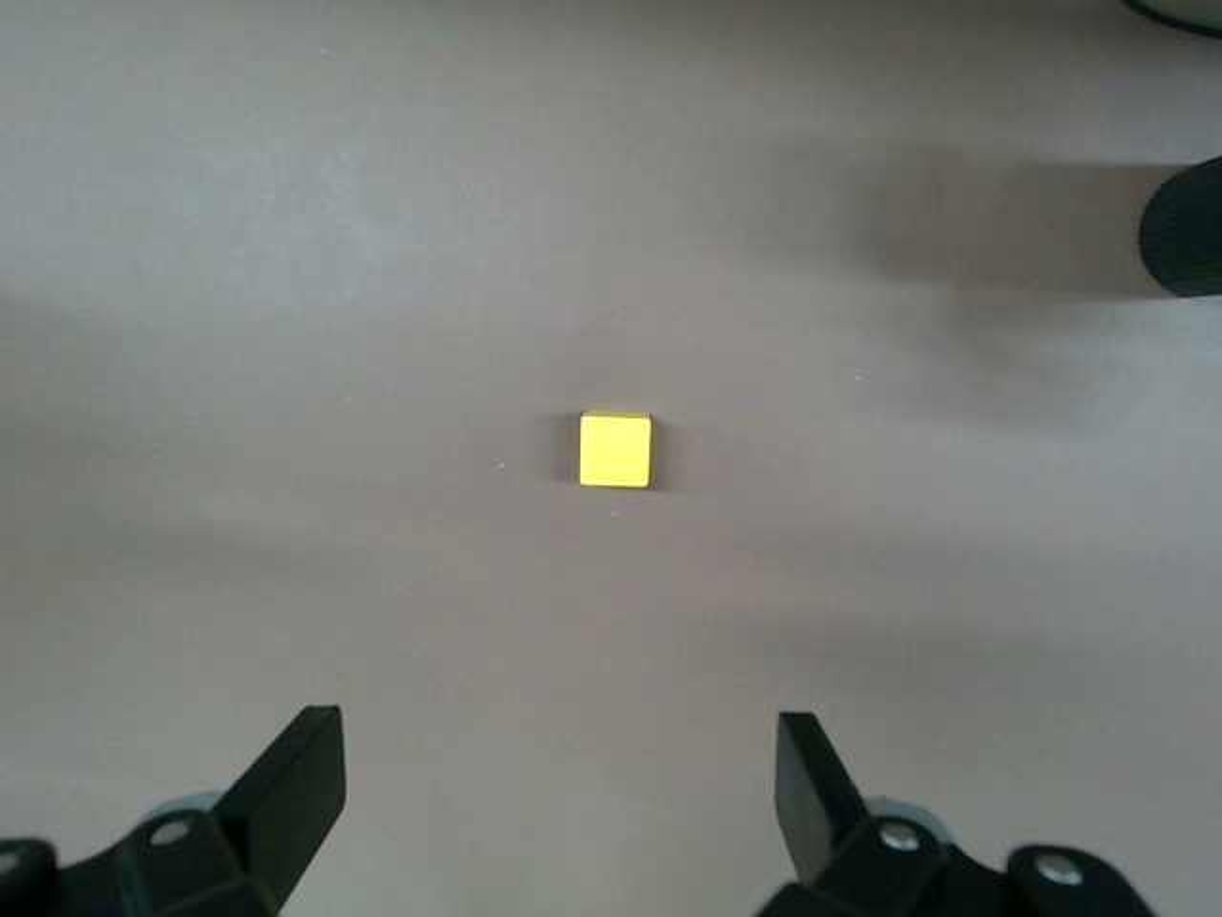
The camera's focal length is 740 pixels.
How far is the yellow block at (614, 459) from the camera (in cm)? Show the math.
True size ≈ 5.3 cm
Edge pixels: (614, 486), (616, 414)
Size in pixels = sqrt((616 - 614)^2 + (486 - 414)^2) = 72 px
Distance = focal length * true size / size in pixels = 740 * 5.3 / 72 = 54.5 cm
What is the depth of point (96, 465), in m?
0.590
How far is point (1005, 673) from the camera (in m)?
0.599
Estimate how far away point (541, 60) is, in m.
0.534
